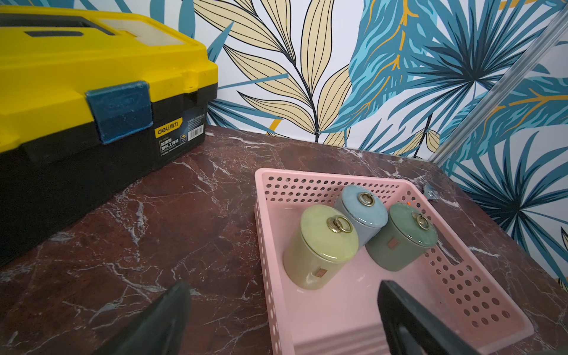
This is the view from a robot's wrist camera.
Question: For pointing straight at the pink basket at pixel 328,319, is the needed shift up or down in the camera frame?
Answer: Move down in the image.

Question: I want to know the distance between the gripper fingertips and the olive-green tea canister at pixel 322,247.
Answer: 15 centimetres from the fingertips.

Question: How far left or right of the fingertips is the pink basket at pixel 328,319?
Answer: About 6 centimetres right.

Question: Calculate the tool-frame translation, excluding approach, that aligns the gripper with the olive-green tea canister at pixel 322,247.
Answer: Move 5 centimetres right and 9 centimetres down.

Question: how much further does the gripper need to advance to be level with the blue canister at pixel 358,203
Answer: About 19 centimetres, forward only.

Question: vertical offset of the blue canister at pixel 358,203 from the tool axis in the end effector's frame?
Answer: It's 8 centimetres down in the gripper's frame.

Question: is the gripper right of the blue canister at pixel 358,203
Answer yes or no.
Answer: No.

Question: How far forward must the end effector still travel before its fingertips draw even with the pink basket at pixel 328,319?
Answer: Something like 9 centimetres.

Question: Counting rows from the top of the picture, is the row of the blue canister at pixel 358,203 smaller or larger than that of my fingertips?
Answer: The row number is smaller for the blue canister at pixel 358,203.

